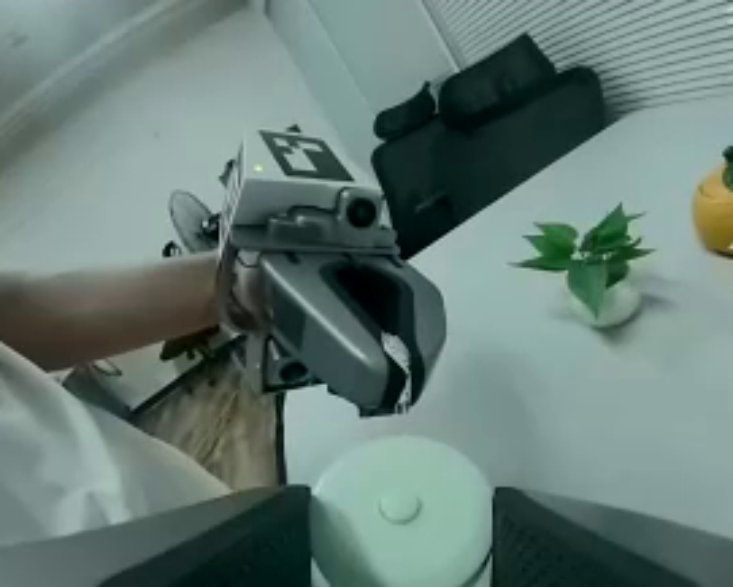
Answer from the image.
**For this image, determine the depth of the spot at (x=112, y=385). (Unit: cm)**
364

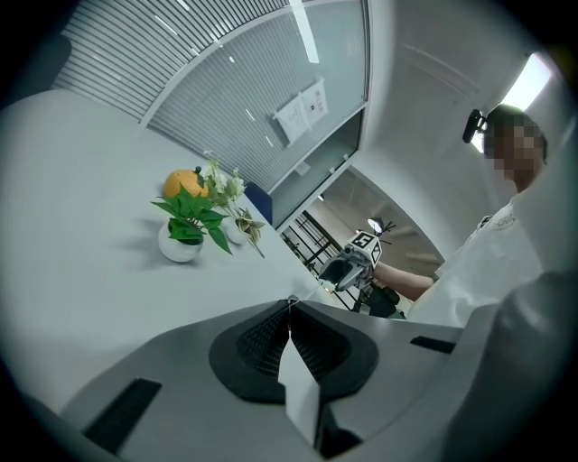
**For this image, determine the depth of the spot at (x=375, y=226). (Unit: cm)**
282

